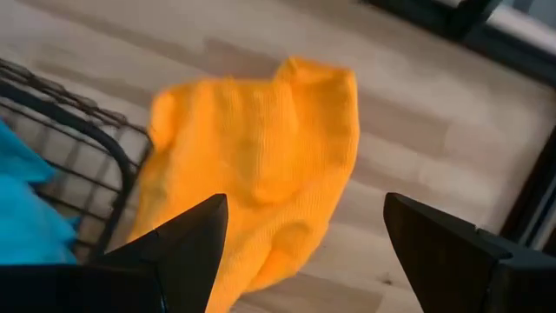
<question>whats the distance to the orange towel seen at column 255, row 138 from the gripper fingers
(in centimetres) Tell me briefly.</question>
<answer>Estimated at 12.8 cm.</answer>
